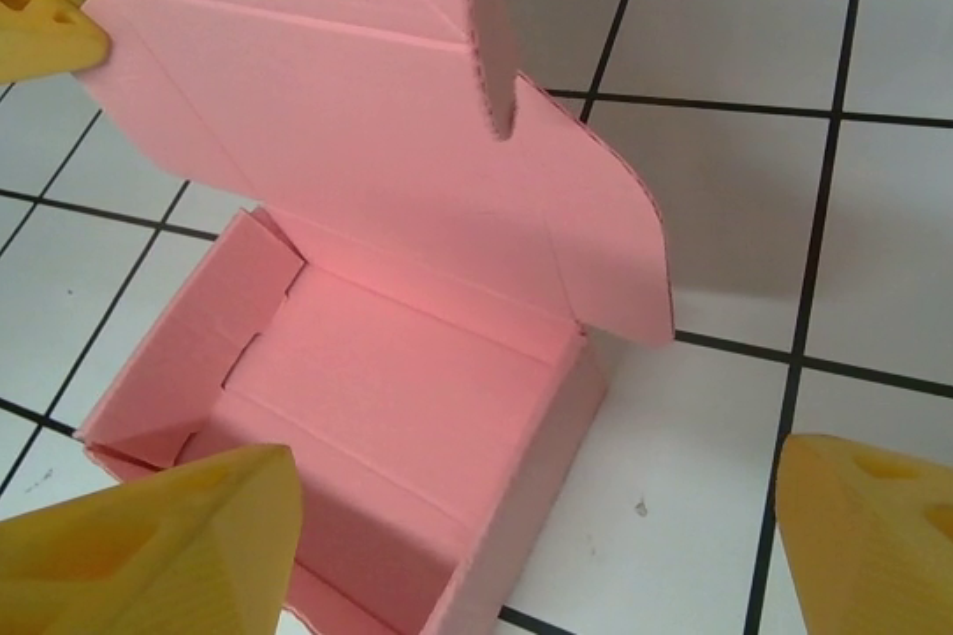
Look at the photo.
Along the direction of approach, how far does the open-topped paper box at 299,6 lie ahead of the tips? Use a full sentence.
The axial distance from the jaws to the open-topped paper box at 299,6 is 88 mm.
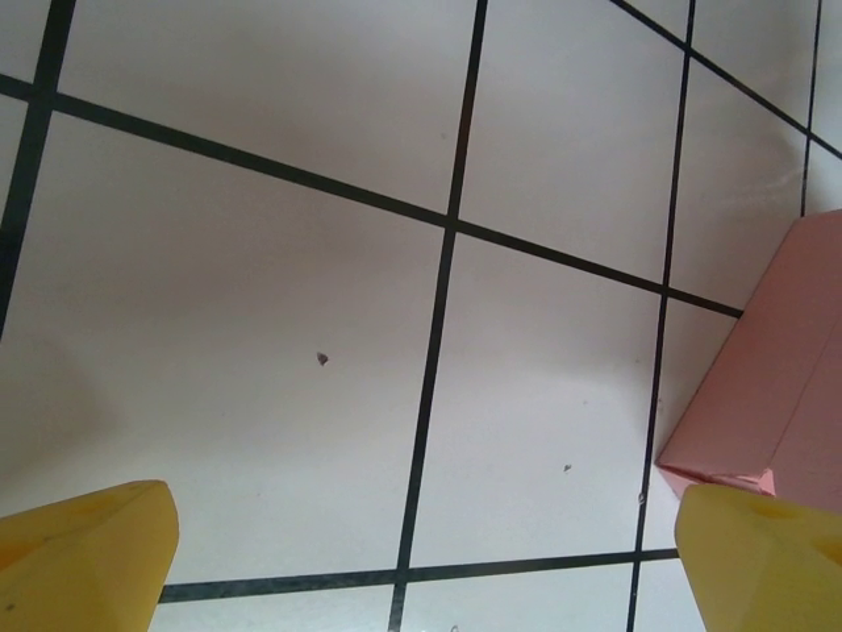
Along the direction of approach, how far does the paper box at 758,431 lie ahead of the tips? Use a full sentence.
The axial distance from the jaws to the paper box at 758,431 is 73 mm.
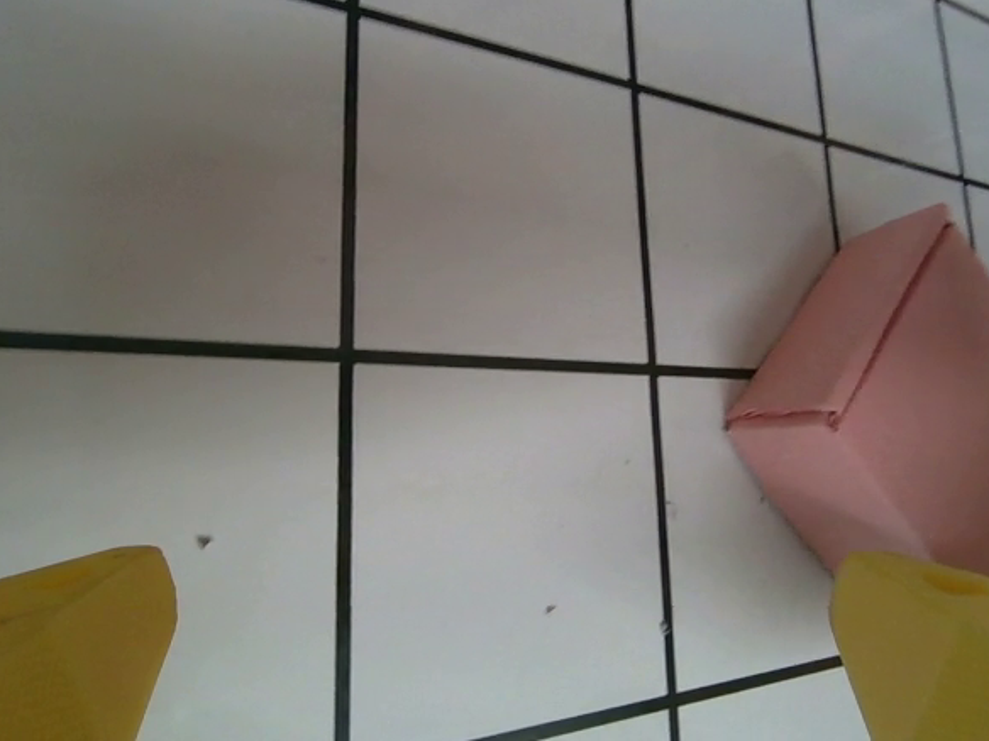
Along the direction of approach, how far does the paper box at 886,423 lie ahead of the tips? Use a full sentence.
The axial distance from the jaws to the paper box at 886,423 is 99 mm.
